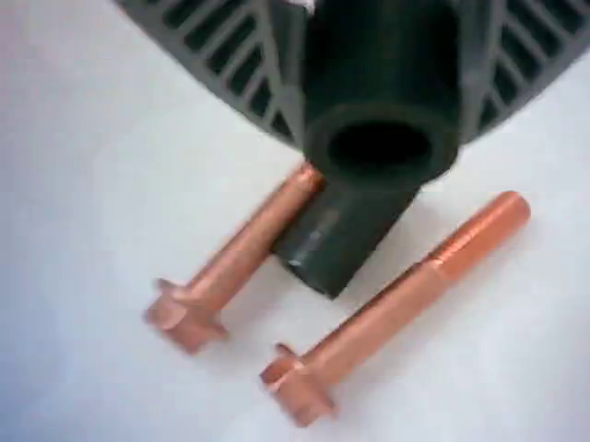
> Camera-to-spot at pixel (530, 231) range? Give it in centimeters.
21.2 cm.
